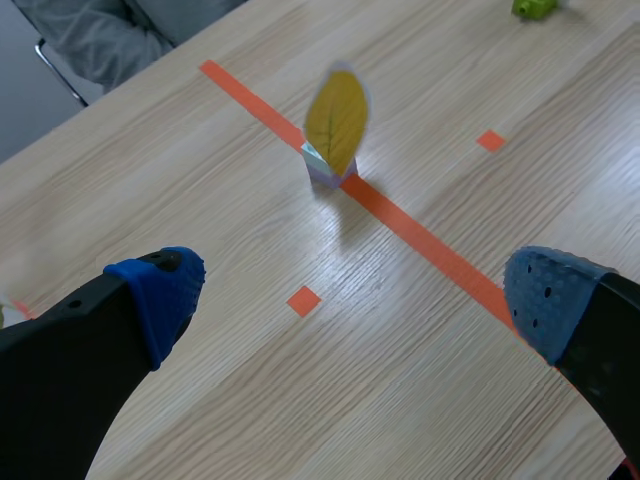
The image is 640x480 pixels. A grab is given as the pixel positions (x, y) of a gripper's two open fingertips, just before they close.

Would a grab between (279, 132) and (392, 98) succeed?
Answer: Yes

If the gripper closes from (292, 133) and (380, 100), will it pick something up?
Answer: Yes

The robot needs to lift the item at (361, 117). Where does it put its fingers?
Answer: [[293, 118], [375, 121]]

